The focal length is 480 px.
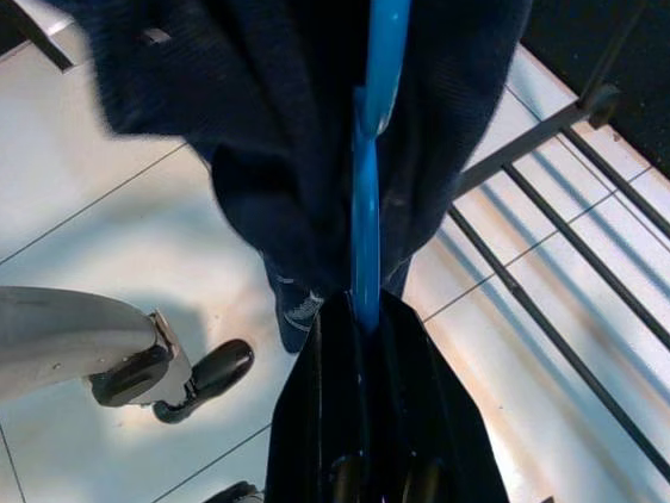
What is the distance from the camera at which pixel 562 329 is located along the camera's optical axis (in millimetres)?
770

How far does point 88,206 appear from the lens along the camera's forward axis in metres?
0.95

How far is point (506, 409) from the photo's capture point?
29.38 inches

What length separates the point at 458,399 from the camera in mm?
75

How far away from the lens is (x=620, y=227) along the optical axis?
2.645 ft

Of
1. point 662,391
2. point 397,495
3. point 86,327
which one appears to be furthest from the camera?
point 662,391

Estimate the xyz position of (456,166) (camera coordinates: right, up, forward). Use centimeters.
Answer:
(2.7, 1.9, 10.8)

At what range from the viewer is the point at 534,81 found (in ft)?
2.94

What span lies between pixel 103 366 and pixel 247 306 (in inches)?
15.62

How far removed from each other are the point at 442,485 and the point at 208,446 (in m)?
0.81

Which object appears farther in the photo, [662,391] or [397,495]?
[662,391]

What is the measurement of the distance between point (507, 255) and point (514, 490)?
1.169ft

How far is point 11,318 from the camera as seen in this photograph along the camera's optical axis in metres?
0.35

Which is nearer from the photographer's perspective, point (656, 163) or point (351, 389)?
point (351, 389)

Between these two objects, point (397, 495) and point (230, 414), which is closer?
point (397, 495)

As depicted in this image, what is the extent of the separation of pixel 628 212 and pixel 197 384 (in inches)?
30.07

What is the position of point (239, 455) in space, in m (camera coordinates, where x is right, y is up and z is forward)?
(-0.155, -0.328, 0.777)

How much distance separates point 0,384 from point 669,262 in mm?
890

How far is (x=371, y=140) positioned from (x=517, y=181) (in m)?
0.82

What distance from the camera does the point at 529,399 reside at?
74.6 cm

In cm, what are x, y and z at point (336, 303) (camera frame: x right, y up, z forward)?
(0.0, -1.0, 9.1)

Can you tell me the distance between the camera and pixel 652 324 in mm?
745

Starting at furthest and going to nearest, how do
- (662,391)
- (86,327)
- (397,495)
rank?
(662,391) > (86,327) > (397,495)
